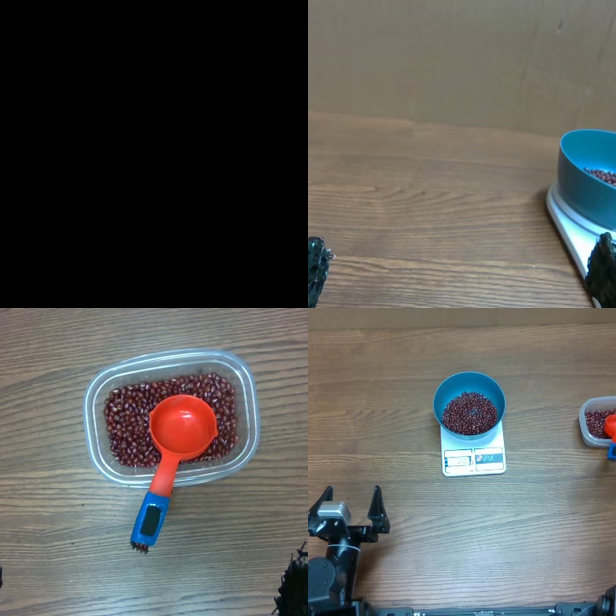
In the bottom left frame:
(1) What is the distance that the fingertips are from the tub at (95, 424)?
Solution: 202 mm
(2) My fingers vs the scoop at (179, 433): how far apart, left to right?
Solution: Right 32 mm
(3) Would the scoop at (179, 433) remain out ahead of the end effector after it moves 80 mm forward? Yes or no?
Solution: Yes
